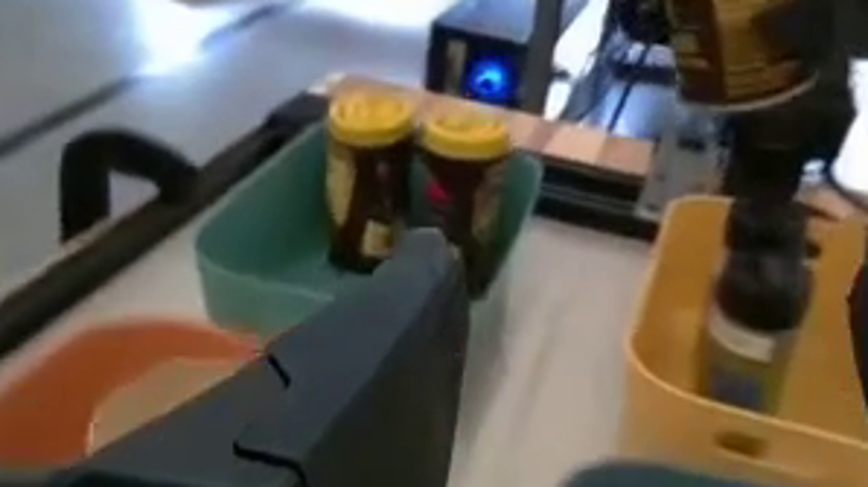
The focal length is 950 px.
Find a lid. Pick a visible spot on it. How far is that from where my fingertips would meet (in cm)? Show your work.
Where the fingertips would meet: at (655, 282), depth ~ 11.0 cm
Lid: at (368, 118), depth ~ 54.8 cm
Forward = object depth - fingertip depth = 54.8 - 11.0 = 43.8 cm
Right of the fingertips ~ -12.6 cm
Down from the fingertips ~ -1.8 cm
Distance = sqrt(forward**2 + right**2 + down**2) = sqrt(43.8**2 + (-12.6)**2 + (-1.8)**2) = 45.6 cm
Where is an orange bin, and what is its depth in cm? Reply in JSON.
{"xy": [24, 430], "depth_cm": 34.9}
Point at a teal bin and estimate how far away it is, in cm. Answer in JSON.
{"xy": [272, 301], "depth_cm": 42.4}
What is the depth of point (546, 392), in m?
0.509
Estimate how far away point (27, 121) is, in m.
2.537
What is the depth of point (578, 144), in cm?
81.1
